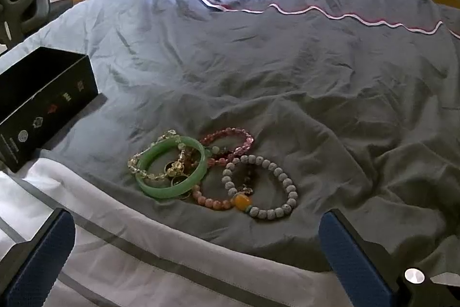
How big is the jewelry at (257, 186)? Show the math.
Physical span ≈ 7.7 cm
Opposite edges: (225, 168), (294, 207)
Span in pixels = √((294 − 225)² + (207 − 168)²) = 79 px
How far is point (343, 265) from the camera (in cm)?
8.6
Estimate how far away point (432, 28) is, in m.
0.460
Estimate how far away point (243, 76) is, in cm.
41.3
